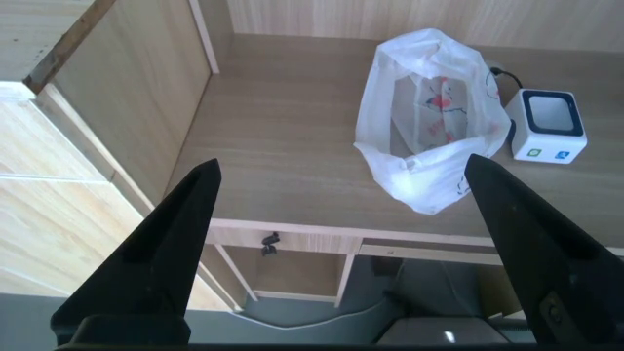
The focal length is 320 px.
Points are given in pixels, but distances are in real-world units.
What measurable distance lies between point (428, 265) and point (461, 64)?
2.537ft

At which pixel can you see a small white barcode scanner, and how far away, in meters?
(549, 124), 0.503 meters

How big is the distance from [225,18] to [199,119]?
0.24 metres

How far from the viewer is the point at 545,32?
0.66 m

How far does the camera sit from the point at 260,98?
61.0cm

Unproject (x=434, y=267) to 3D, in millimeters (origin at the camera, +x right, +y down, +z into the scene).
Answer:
(425, 290, 1116)

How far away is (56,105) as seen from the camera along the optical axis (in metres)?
0.29

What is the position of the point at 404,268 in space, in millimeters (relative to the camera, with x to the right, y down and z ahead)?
(321, 293, 1115)

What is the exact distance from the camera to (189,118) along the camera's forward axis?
0.57 m

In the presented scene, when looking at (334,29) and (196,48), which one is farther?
(334,29)

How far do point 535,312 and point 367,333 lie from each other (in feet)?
3.34

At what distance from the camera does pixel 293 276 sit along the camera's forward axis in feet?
3.31

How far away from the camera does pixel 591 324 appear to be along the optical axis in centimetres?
7.2

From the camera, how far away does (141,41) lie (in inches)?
16.04

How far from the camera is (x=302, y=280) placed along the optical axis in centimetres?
100.5

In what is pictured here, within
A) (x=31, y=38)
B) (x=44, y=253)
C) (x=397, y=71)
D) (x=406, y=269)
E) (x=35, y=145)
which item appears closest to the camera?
(x=31, y=38)

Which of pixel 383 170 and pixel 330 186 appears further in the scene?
pixel 330 186

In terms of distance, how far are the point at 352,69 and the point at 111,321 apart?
0.66 meters
